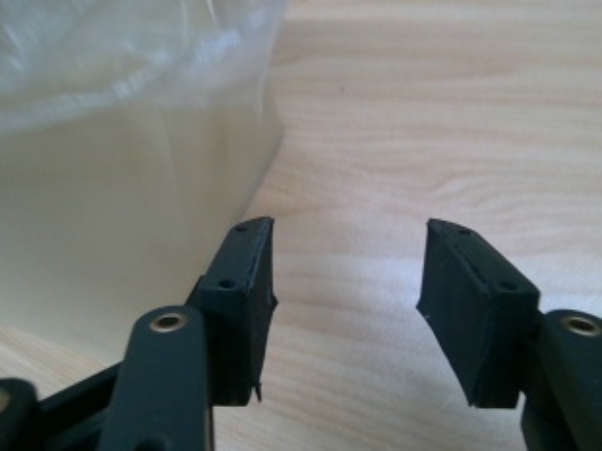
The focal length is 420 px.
what depth is point 285,264 at
Answer: Somewhere near 169 mm.
Depth estimate for point 457,206, please.
Answer: That's 165 mm.
Does point 531,111 sit beyond the 100 mm mark from the camera? Yes or no?
Answer: Yes.
Between point 409,26 and point 339,235, which is at greater depth?
Answer: I think point 409,26.
Point 513,372: less than 130 mm from camera? Yes or no?
Answer: Yes.
Depth of point 409,279 from the viewer?
Answer: I'd estimate 152 mm.
distance point 531,111 and point 339,235
Answer: About 103 mm apart.
